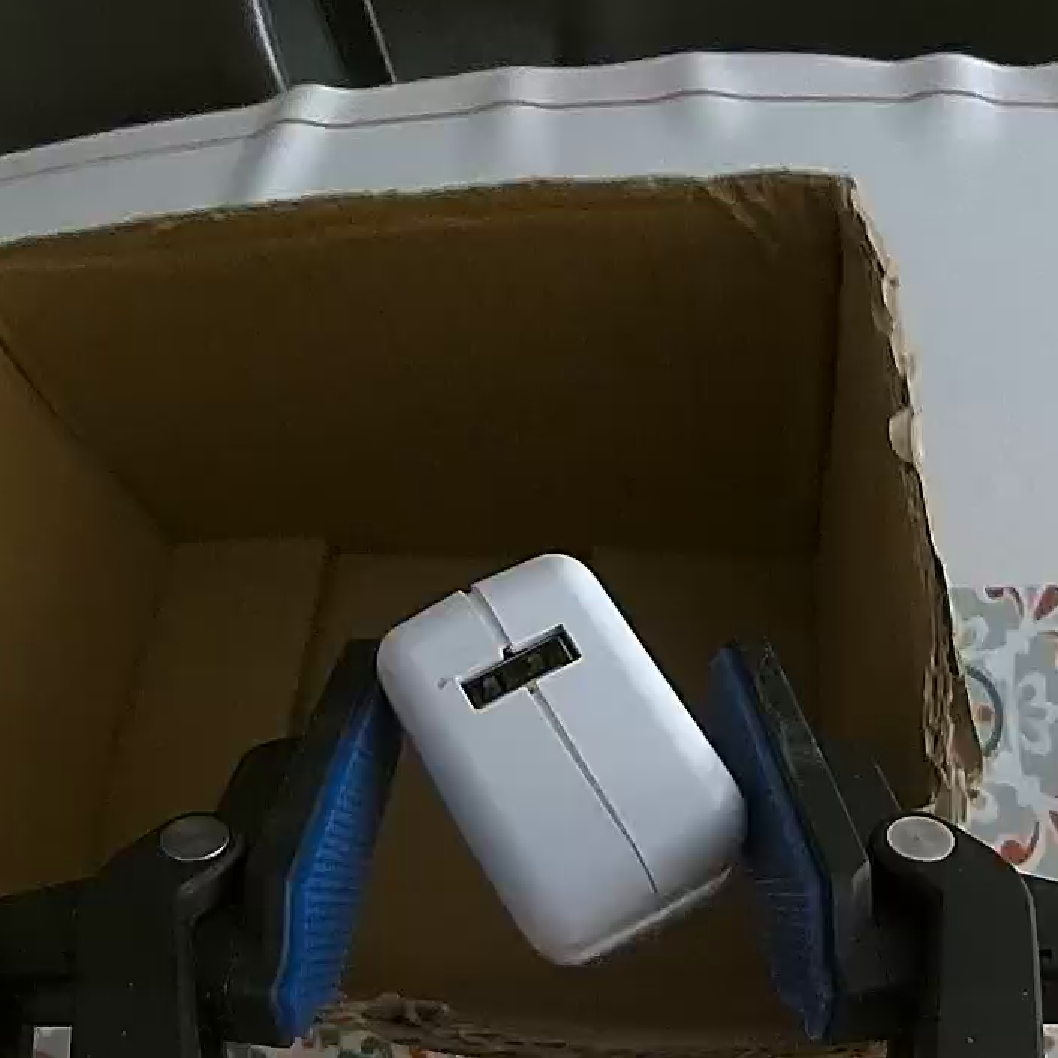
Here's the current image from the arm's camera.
Prompt: With the cardboard box seen at column 237, row 440 as the reference, is the white battery charger to its left or right in the image?
Response: right

Prompt: Considering only width, is the white battery charger too wide to pass between fingers opened to 4 centimetres?
Response: no

Prompt: Using the cardboard box seen at column 237, row 440 as the origin, is the white battery charger up or down along the image's vertical axis?
Response: down

Prompt: The white battery charger doesn't move, so does the cardboard box seen at column 237, row 440 have to travel farther from the camera or closer to the camera to get to it?
Response: closer

